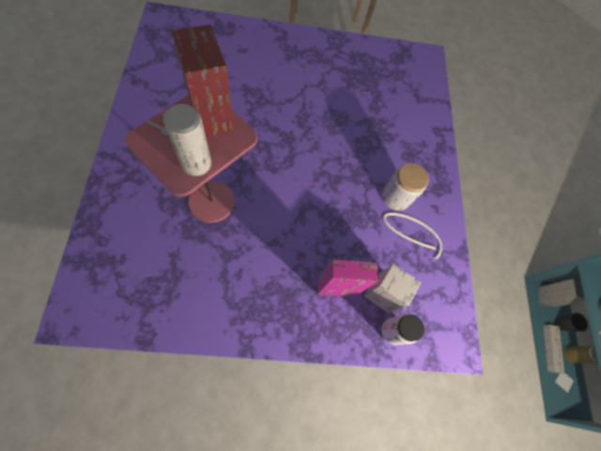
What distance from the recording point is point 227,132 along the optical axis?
0.664m

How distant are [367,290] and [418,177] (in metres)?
0.314

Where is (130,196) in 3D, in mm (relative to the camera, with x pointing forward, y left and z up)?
(899, 441, 74)

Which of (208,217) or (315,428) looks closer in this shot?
(208,217)

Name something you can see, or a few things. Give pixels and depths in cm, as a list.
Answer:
- jar (405, 186): 86.3 cm
- box (346, 278): 69.2 cm
- can (188, 138): 51.7 cm

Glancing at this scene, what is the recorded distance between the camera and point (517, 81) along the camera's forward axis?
7.027 ft

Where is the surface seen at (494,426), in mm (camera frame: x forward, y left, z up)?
(1412, -792, -819)

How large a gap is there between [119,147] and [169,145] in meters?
0.402

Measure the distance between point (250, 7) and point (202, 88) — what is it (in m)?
1.933

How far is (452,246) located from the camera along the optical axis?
3.125ft

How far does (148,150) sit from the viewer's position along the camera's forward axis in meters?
0.632

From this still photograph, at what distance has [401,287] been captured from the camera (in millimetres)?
762

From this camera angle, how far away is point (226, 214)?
35.54 inches

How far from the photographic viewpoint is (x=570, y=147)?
6.554 feet

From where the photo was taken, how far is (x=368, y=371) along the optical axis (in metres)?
1.433

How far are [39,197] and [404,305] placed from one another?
63.70 inches

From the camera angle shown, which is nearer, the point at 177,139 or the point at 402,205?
the point at 177,139

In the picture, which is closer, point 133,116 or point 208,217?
point 208,217
